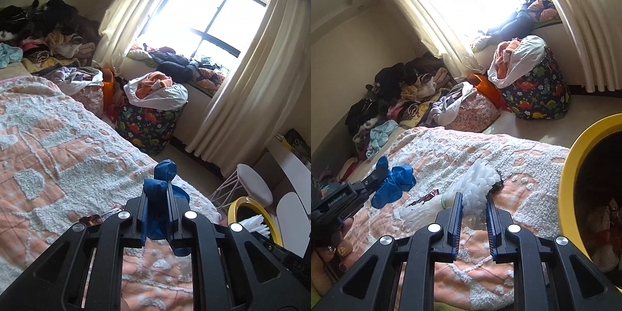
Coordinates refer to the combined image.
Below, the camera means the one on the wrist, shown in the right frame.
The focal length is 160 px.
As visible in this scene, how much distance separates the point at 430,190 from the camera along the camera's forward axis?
1.064 feet

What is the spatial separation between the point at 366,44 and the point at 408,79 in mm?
1393

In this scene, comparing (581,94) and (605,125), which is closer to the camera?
(605,125)

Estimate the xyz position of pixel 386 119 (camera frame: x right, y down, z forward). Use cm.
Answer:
(-87.5, -39.0, 153.1)

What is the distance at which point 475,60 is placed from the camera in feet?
4.873

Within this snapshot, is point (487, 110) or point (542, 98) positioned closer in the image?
point (542, 98)

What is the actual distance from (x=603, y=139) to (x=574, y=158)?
71 millimetres

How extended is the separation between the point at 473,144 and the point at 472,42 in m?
1.611

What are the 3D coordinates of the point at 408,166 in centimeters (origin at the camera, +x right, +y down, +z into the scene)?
(-8.3, 1.6, 21.3)

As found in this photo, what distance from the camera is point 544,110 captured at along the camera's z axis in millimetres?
985

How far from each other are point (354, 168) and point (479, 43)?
1940 millimetres

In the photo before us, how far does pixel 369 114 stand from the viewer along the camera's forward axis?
1481 mm

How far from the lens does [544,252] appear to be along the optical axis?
60 millimetres

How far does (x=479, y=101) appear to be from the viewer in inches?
54.52

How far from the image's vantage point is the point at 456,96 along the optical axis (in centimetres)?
139.2

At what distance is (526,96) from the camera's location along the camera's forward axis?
97.2cm
